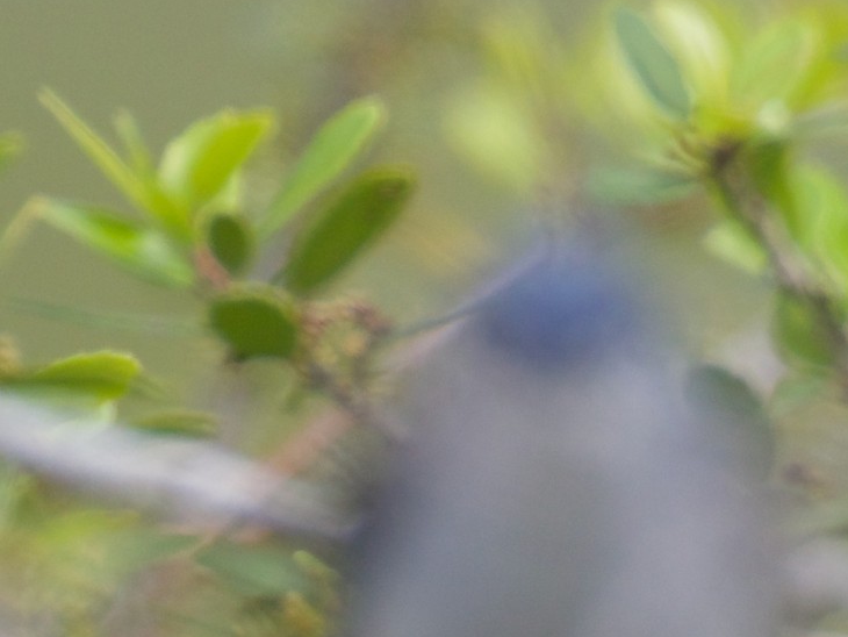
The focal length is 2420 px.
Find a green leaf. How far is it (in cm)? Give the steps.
Location: (117, 240)
Edges: (34, 201), (193, 276)
Span in pixels = sqrt((193 - 34)**2 + (276 - 201)**2) = 176 px
Physical span ~ 2.2 cm
Distance from the camera = focal length * physical span / span in pixels = 2420 * 2.2 / 176 = 30.2 cm
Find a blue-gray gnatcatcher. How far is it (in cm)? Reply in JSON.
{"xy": [543, 614], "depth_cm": 26.6}
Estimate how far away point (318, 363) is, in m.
0.295
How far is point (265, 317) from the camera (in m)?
0.281
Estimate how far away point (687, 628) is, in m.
0.276
